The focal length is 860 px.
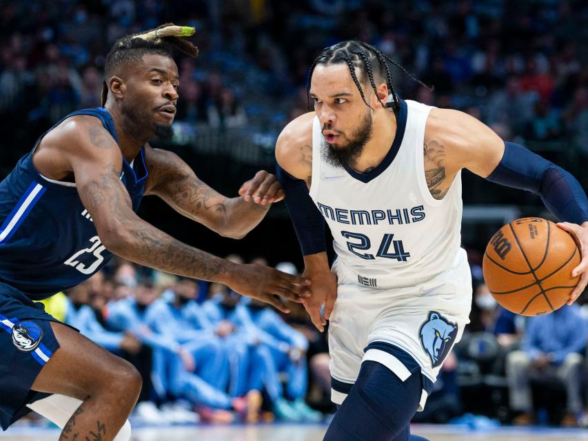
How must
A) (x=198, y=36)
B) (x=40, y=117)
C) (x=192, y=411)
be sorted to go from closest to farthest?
1. (x=192, y=411)
2. (x=40, y=117)
3. (x=198, y=36)

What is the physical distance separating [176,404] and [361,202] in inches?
266

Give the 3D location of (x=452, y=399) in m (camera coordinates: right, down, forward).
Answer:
(1.88, 2.12, 10.26)

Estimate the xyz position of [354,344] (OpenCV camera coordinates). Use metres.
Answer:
(0.29, 0.60, 4.18)

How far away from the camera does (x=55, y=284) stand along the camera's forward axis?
4023 millimetres

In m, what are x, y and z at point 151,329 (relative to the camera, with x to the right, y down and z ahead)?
(-1.69, 1.30, 10.23)

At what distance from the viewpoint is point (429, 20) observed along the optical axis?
17.5 metres

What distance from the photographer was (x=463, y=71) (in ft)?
52.4

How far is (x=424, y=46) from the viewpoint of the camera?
652 inches

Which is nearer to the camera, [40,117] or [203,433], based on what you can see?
[203,433]

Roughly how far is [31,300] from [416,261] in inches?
71.1

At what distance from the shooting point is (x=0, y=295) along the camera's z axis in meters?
3.73

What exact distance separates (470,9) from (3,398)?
1553cm

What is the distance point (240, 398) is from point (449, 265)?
6.63 m

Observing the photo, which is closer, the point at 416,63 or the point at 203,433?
the point at 203,433

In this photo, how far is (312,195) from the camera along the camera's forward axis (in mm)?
4131

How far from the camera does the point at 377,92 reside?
3.92 m

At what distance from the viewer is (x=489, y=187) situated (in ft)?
44.3

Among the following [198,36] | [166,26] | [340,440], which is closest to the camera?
[340,440]

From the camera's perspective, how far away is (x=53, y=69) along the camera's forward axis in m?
12.9

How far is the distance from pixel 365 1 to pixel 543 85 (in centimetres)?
464

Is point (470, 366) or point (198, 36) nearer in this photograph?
point (470, 366)

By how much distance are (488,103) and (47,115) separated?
23.6 feet
